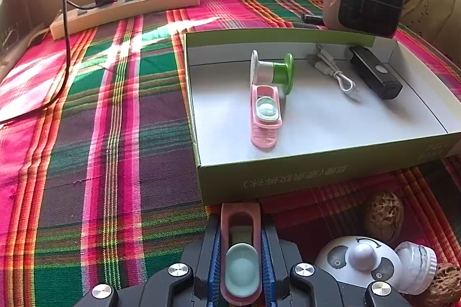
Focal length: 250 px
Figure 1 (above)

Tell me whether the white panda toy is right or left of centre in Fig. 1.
right

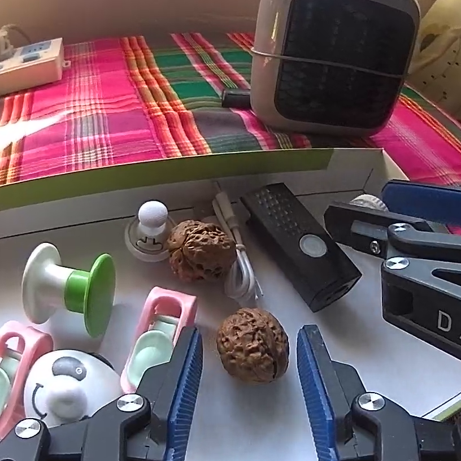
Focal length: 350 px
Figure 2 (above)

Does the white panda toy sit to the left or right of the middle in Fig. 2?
left

